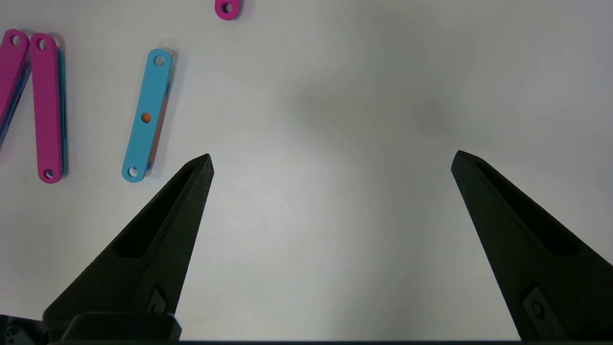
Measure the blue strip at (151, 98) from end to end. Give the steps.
Physical size ≈ 11.9 cm
Edge pixels: (132, 182), (163, 49)
Apparent size = sqrt((163 - 132)^2 + (182 - 49)^2) = 137 px
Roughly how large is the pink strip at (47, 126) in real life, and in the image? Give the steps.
Physical size ≈ 12.8 cm
Edge pixels: (43, 33), (50, 182)
Apparent size = sqrt((50 - 43)^2 + (182 - 33)^2) = 149 px
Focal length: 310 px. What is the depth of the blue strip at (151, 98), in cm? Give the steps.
Depth = focal length * physical size / apparent size = 310 * 11.9 / 137 = 26.9 cm
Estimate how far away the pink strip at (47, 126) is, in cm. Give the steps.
Depth = focal length * physical size / apparent size = 310 * 12.8 / 149 = 26.6 cm
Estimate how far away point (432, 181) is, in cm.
29.1
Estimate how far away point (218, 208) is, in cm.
29.7
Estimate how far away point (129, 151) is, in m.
0.28
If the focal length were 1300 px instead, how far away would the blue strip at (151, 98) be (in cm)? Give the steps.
Depth = focal length * physical size / apparent size = 1300 * 11.9 / 137 = 112.9 cm
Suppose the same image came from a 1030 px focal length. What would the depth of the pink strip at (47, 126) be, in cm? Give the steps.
Depth = focal length * physical size / apparent size = 1030 * 12.8 / 149 = 88.5 cm
